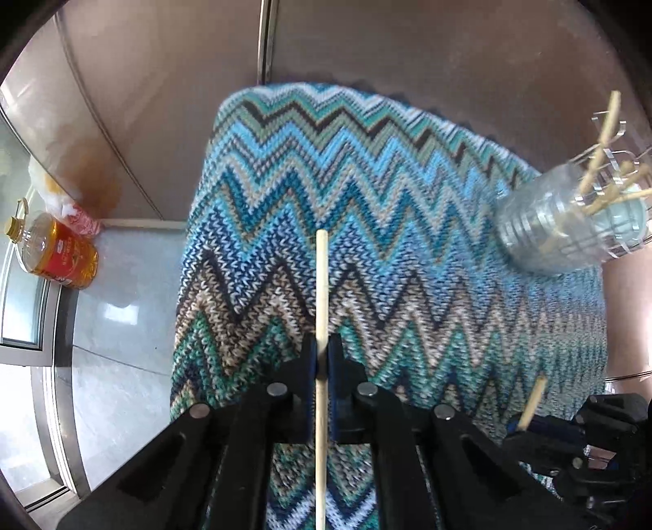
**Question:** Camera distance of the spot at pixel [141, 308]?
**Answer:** 54.5 cm, roughly.

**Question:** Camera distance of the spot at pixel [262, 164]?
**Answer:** 15.2 cm, roughly.

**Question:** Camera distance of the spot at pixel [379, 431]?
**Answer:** 6.1 cm, roughly.

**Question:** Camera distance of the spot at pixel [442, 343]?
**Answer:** 15.0 cm, roughly.

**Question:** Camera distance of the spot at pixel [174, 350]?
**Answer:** 11.9 cm, roughly.

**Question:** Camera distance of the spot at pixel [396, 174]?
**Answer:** 17.9 cm, roughly.

